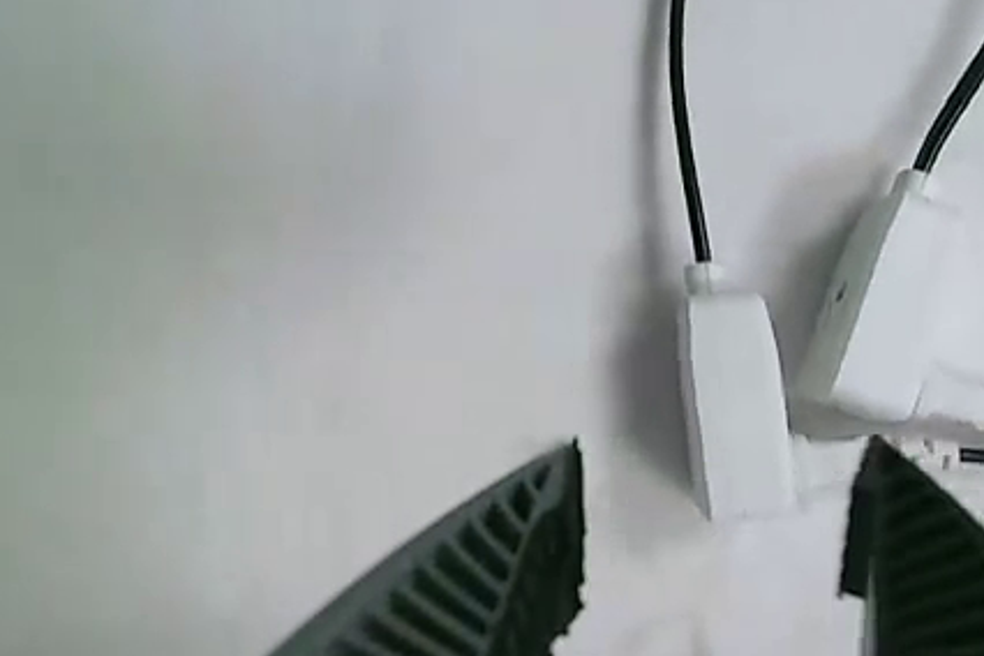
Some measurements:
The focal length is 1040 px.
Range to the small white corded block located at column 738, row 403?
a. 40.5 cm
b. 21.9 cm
b. 21.9 cm
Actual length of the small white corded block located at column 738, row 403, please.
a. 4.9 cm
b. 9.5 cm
a. 4.9 cm
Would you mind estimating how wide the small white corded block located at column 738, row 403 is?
2.1 cm.
